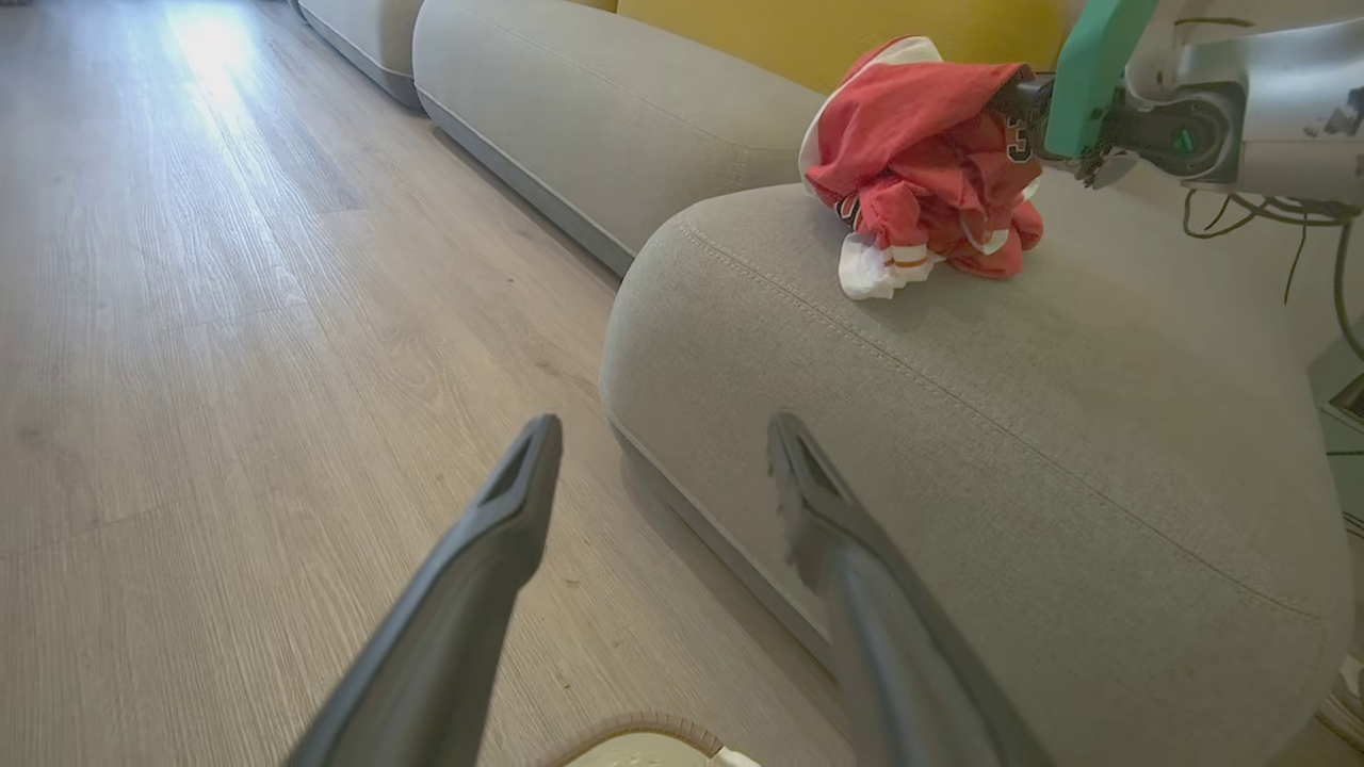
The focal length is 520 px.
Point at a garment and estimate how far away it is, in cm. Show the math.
Pixel: (921, 166)
Edge pixels: (906, 39), (930, 271)
Size in pixels = sqrt((930 - 906)^2 + (271 - 39)^2) = 233 px
True size ≈ 16.8 cm
Distance = focal length * true size / size in pixels = 520 * 16.8 / 233 = 37.5 cm
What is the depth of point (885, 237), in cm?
35.1
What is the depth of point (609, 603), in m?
0.53
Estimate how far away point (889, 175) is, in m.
0.36
